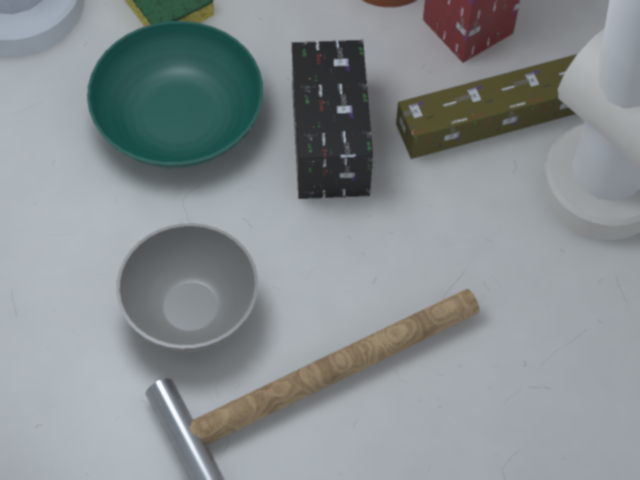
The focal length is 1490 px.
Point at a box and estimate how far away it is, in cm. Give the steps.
Pixel: (483, 108)
Opposite edges: (483, 79), (498, 134)
Apparent span = √((498 - 483)² + (134 - 79)²) = 57 px
True span ≈ 5.6 cm
Depth = focal length · true span / apparent span = 1490 · 5.6 / 57 = 146.4 cm
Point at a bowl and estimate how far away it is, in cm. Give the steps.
Pixel: (187, 286)
Opposite edges: (139, 334), (235, 238)
Apparent span = √((235 - 139)² + (334 - 238)²) = 136 px
True span ≈ 12.3 cm
Depth = focal length · true span / apparent span = 1490 · 12.3 / 136 = 134.8 cm
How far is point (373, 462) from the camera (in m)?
1.297
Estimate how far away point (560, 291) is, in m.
1.383
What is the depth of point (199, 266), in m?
1.380
